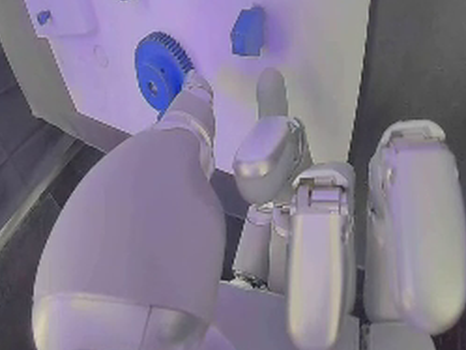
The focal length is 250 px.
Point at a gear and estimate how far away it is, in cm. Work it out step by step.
Position in the image: (160, 70)
Edges: (140, 92), (177, 42)
Span in pixels = sqrt((177 - 140)^2 + (92 - 42)^2) = 62 px
Real span: about 4.9 cm
Distance = focal length * real span / span in pixels = 250 * 4.9 / 62 = 19.8 cm
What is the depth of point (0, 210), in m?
0.901
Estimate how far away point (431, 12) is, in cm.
9.3
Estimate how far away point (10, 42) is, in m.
0.435
